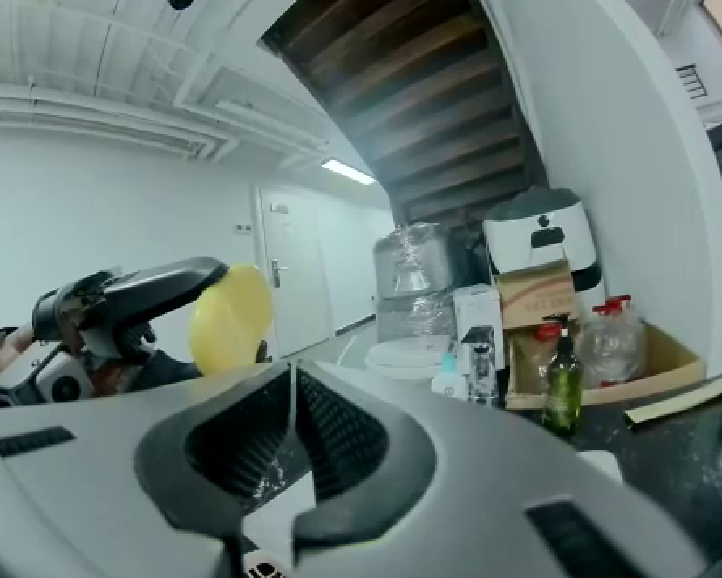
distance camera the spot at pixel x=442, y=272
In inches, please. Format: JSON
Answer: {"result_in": 57.2}
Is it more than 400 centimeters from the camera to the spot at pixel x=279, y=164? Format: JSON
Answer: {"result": false}
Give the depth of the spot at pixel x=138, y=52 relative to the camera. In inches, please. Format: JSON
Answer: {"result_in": 28.5}
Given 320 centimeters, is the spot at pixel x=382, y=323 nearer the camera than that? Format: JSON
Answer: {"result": true}
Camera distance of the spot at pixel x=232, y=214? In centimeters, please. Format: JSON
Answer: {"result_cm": 220.0}
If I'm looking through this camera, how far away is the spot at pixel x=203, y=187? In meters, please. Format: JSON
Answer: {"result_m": 1.912}
